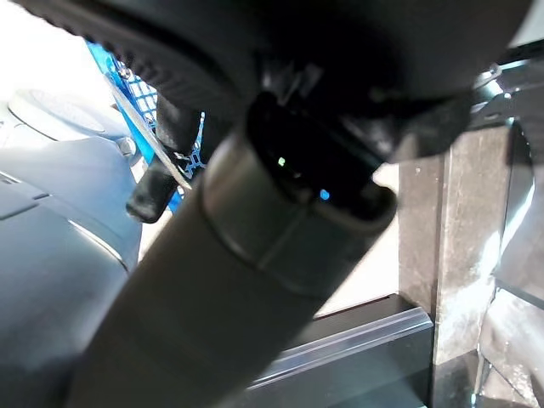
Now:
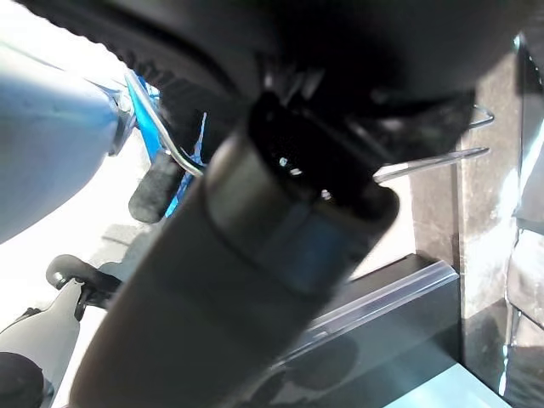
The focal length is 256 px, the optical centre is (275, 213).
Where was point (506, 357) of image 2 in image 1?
[473, 405]
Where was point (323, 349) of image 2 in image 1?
[296, 379]
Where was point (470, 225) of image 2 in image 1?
[448, 279]
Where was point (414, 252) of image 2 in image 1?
[397, 292]
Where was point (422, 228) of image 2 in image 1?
[405, 271]
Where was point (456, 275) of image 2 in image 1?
[431, 324]
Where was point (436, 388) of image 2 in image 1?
out of view
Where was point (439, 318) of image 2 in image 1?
[411, 361]
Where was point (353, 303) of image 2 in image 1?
[330, 337]
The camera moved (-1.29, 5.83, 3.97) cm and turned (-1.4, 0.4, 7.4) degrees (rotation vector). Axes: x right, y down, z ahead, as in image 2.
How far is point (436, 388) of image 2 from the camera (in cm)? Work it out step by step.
Same point in image 1: out of view, so can't triangulate
Depth by eye: about 65.0 cm
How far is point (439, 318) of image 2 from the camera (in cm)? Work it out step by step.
Same point in image 1: (411, 361)
Lens distortion: small
With the camera's turn undone = (411, 361) rotated by (1.4, -0.4, -7.4) degrees = (424, 334)
Disparity in y = 334 - 318 = 16 px
Pixels from centre = 334 - 213 = 121 px
Depth = (focal length * move down - pixels from centre * move ahead) / disparity = (256 * 5.83 - 121 * 3.97) / 16 = (1492.48 - 480.37) / 16 = 1012.11 / 16 = 63.3 cm
